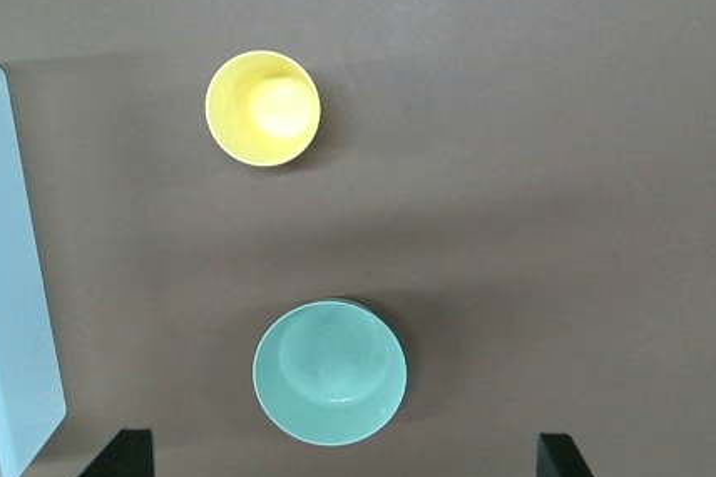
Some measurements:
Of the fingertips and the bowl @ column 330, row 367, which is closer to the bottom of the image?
the fingertips
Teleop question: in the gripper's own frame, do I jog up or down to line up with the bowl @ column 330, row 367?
down
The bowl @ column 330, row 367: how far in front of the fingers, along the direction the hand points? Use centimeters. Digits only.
37.7
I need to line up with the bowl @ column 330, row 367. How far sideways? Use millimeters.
left by 41
